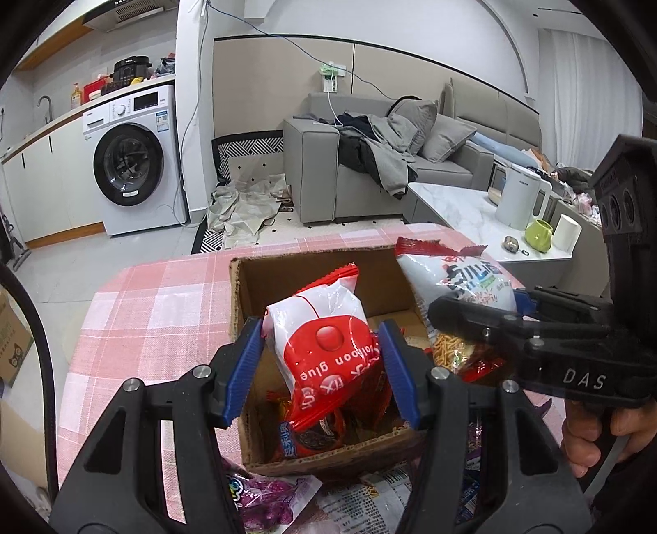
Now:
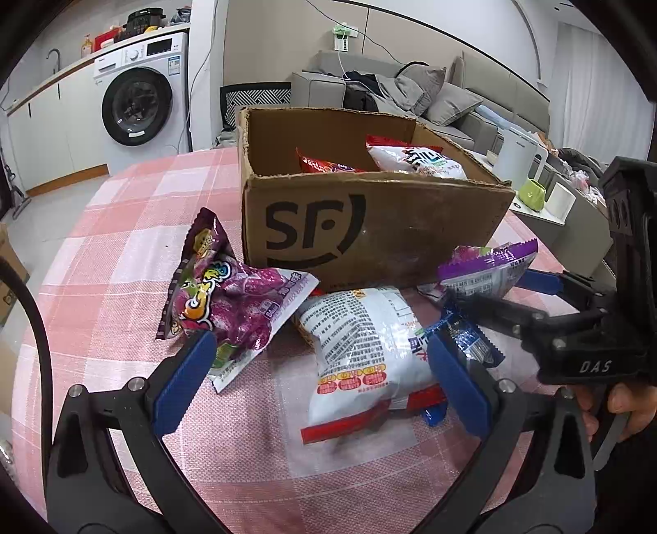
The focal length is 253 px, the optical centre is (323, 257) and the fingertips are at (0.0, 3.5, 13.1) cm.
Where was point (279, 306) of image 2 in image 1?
[293, 496]
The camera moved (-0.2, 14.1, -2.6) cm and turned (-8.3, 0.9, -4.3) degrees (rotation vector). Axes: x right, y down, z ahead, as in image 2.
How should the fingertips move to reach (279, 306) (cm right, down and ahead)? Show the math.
Same point in image 1: (293, 496)
Lens distortion: too large to triangulate
Depth ≈ 17.7 cm
Right of the camera = (x - centre x) * depth / focal length = (279 - 323) * 17.7 / 253 = -3.1 cm
Down from the camera = (y - centre y) * depth / focal length = (306 - 257) * 17.7 / 253 = 3.4 cm
From the fingertips = (right, down, depth) - fingertips = (-3.1, 3.4, 17.7) - (0.0, 3.5, 13.1) = (-3.1, -0.1, 4.6) cm
Between the fingers? no
